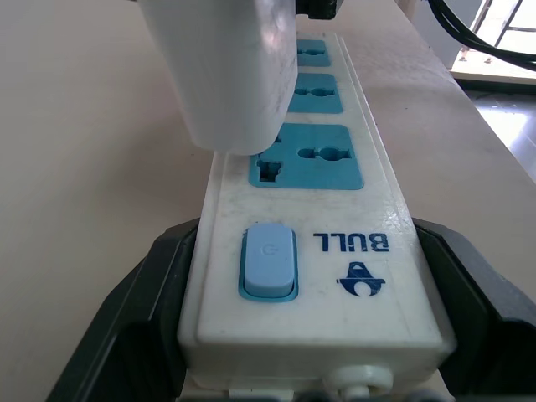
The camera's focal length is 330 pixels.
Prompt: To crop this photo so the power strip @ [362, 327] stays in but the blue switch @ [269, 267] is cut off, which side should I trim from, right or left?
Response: Left

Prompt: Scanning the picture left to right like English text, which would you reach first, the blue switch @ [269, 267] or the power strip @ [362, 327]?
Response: The blue switch

